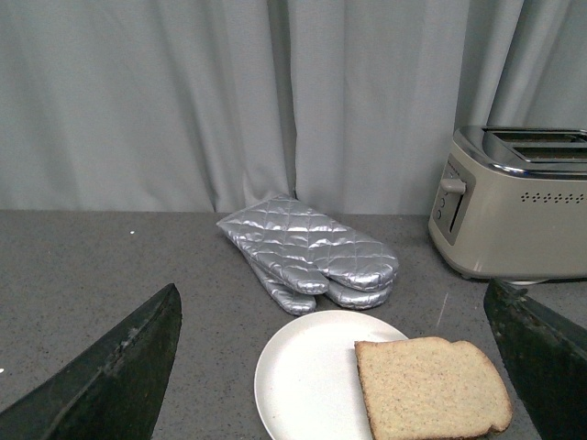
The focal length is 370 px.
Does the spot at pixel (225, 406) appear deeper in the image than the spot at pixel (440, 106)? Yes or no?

No

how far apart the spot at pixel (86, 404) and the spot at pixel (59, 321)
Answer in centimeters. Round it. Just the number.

48

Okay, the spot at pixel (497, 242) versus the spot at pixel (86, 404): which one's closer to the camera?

spot at pixel (86, 404)

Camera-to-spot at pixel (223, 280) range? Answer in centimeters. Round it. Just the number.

53

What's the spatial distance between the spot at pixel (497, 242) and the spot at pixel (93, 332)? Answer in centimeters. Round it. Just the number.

53

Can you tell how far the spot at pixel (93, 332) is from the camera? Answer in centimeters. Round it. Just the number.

44

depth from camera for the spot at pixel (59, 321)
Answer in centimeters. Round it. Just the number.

45

